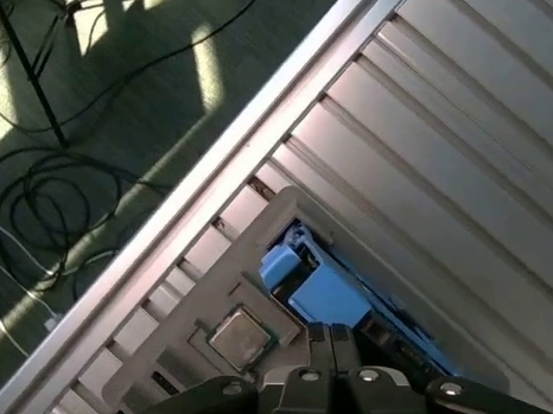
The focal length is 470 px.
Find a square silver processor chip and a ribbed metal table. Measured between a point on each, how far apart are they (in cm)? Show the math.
Square silver processor chip: pixel (237, 339), depth ≈ 32.2 cm
Ribbed metal table: pixel (538, 110), depth ≈ 34.6 cm
Difference in the image plane ≈ 27.2 cm
Depth difference = 34.6 - 32.2 = 2.4 cm
Total distance = √(difference in the image plane² + depth difference²) = √(27.2² + 2.4²) = 27.3 cm
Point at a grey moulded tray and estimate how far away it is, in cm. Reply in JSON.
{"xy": [230, 275], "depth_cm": 33.2}
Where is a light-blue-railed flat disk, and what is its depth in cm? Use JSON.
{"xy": [322, 293], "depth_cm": 18.4}
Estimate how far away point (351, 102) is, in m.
0.35
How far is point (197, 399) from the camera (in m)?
0.10
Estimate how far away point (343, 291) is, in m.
0.18
